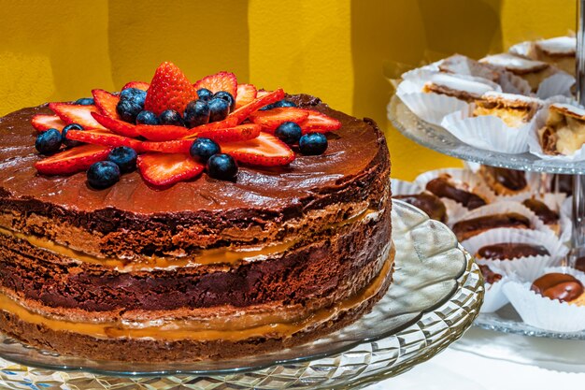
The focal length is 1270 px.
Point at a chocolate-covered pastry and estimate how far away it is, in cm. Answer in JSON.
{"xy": [490, 223], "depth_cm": 104.1}
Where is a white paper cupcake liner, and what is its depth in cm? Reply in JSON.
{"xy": [506, 209], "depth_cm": 108.3}
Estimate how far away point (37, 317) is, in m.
0.74
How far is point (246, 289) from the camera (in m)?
0.73
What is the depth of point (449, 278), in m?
0.79
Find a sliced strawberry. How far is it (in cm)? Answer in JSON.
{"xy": [72, 160], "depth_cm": 74.5}
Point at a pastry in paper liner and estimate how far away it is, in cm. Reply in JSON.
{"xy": [520, 263], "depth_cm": 100.1}
